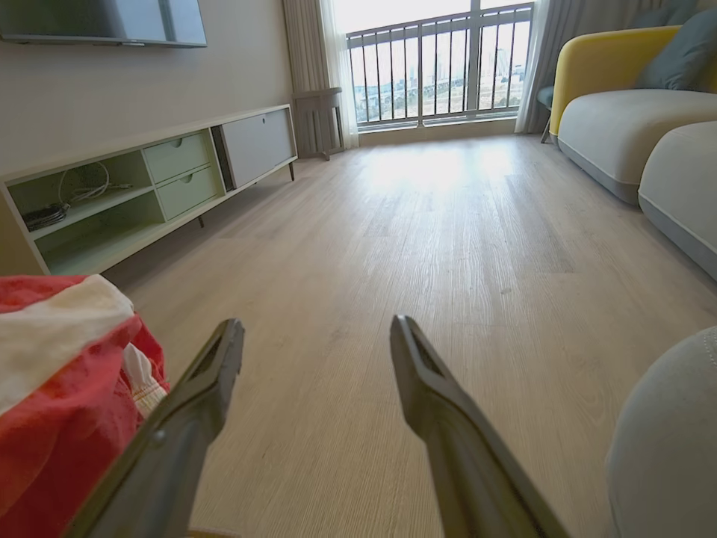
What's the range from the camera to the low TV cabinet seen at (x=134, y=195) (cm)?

126.4

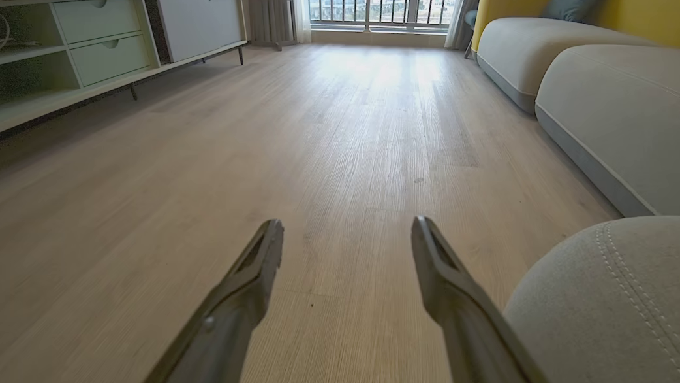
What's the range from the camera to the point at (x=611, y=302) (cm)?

22.9

